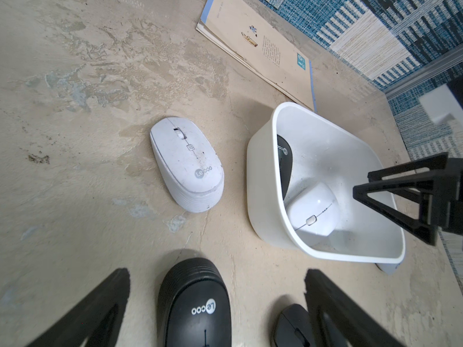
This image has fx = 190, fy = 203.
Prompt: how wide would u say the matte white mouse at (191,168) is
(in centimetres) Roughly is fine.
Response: 6

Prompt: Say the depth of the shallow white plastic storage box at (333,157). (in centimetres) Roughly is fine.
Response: 33

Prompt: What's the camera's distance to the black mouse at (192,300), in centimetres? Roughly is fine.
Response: 15

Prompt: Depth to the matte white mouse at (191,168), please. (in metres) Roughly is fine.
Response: 0.18

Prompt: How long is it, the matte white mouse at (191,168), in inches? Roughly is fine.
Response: 4

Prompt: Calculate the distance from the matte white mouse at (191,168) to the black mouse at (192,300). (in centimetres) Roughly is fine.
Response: 10

